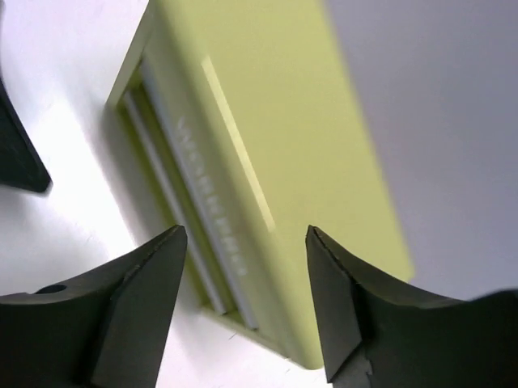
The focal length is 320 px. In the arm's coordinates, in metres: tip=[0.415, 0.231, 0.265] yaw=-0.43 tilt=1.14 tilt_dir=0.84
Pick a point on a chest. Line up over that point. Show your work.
Chest: at (283, 121)
Where the gripper would land: (131, 241)
Error right in the image: about 0.055 m
Error up in the image: about 0.084 m
Image right, in the arm's axes = (cos(yaw), sin(yaw)) = (cos(-0.43), sin(-0.43)) = (0.909, -0.417)
Image up, in the arm's axes = (-sin(yaw), cos(yaw)) = (0.417, 0.909)
Move = error right * image right + error up * image up = 0.055 * (0.909, -0.417) + 0.084 * (0.417, 0.909) = (0.085, 0.053) m
Goal = tip + move = (0.415, 0.231) + (0.085, 0.053) = (0.500, 0.284) m
Distance to move = sqrt(0.085^2 + 0.053^2) = 0.100 m
Lined up already (within 0.02 m)? 0.100 >= 0.02, so no
